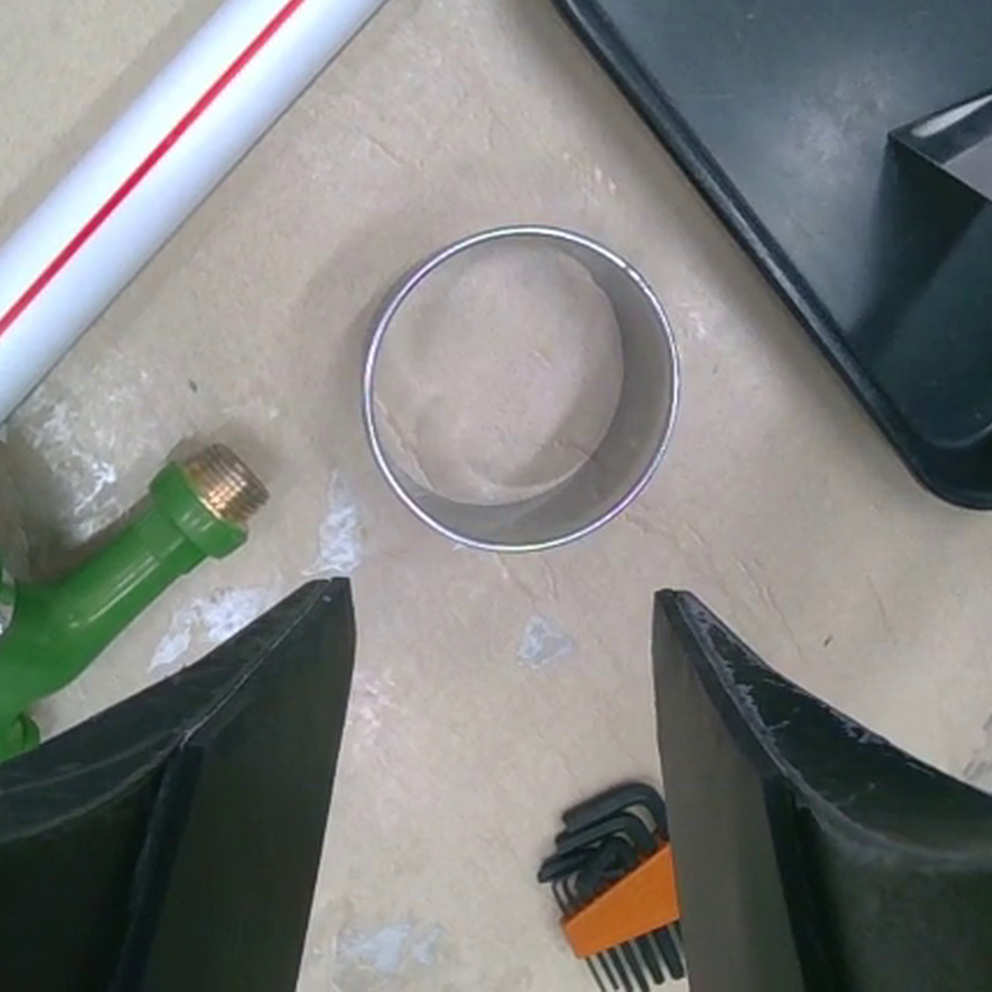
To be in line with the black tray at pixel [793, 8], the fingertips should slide 3.0 in to the right.
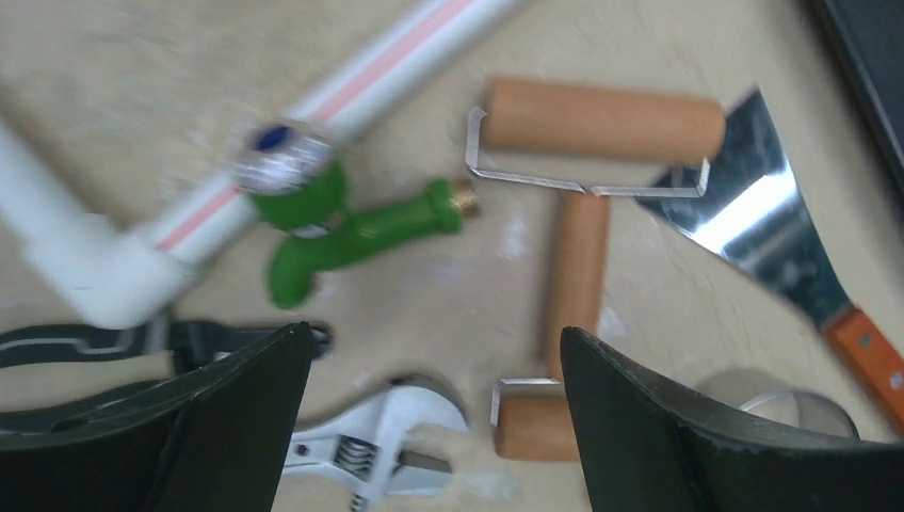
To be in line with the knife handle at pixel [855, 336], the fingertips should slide 8.6 in to the right.
